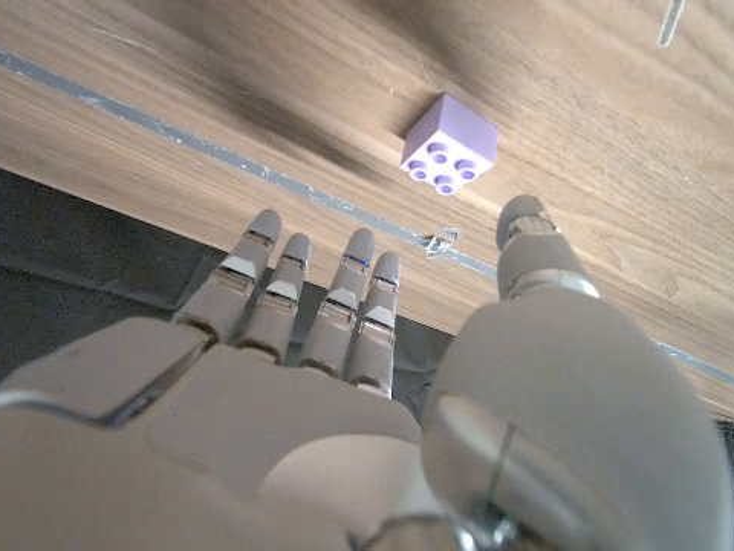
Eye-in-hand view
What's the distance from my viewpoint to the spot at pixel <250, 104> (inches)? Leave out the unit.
7.3
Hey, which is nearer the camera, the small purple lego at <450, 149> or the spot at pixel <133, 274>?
small purple lego at <450, 149>
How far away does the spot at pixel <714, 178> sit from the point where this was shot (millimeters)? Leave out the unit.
159
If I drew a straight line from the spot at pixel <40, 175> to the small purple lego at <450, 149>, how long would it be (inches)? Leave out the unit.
18.4
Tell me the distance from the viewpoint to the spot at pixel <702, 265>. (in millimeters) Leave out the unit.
222
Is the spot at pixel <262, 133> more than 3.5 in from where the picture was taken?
Yes
